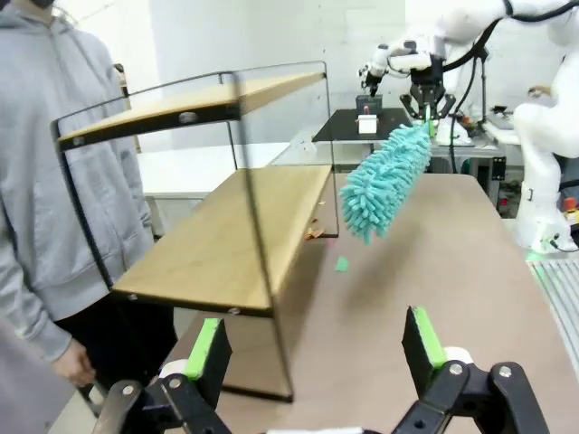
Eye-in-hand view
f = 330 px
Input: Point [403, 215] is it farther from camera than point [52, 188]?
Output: yep
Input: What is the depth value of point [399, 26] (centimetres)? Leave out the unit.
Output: 263.2
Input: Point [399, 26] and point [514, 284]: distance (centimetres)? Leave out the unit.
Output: 307.3
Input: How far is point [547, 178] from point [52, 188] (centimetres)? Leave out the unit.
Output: 109.4
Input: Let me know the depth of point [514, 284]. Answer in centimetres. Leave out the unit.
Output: 47.9
